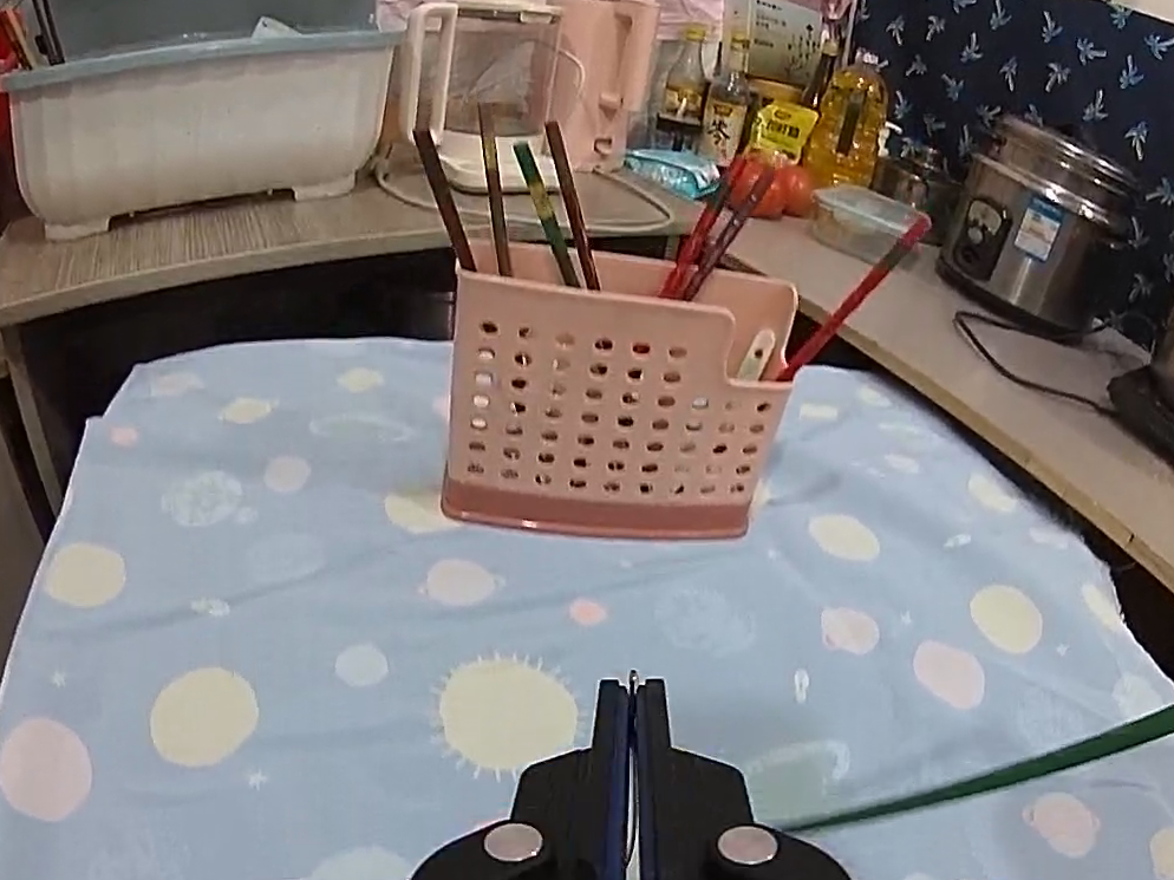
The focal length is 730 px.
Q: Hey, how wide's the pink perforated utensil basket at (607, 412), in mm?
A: About 179 millimetres.
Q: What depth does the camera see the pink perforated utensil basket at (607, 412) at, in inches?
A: 14.7 inches.
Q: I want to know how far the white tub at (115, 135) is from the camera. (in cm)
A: 46.0 centimetres.
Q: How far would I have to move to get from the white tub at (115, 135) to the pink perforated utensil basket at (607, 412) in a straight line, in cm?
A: About 53.6 centimetres, straight-line.
